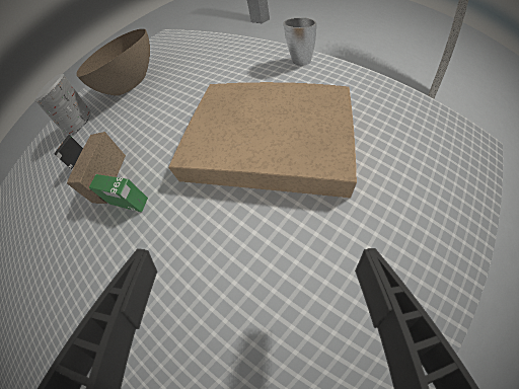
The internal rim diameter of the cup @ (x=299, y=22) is 4.5 centimeters.
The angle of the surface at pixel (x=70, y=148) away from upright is 1°.
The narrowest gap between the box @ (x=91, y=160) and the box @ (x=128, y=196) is 0.6 centimeters.
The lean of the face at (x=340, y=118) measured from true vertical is 90°.
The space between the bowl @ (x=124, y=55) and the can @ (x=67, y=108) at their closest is 1.9 centimeters.
